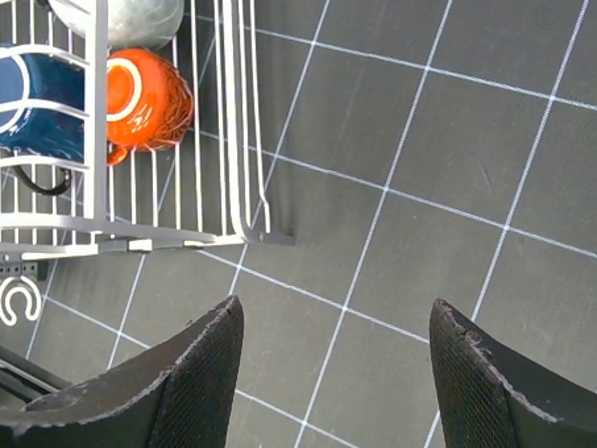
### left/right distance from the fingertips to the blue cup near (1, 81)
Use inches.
10.8 in to the left

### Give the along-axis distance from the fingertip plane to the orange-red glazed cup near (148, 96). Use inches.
about 10.5 in

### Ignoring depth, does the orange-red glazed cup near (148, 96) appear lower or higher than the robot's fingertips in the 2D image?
higher

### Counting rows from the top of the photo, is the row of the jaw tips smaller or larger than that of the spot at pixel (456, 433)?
smaller

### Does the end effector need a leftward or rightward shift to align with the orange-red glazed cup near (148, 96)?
left

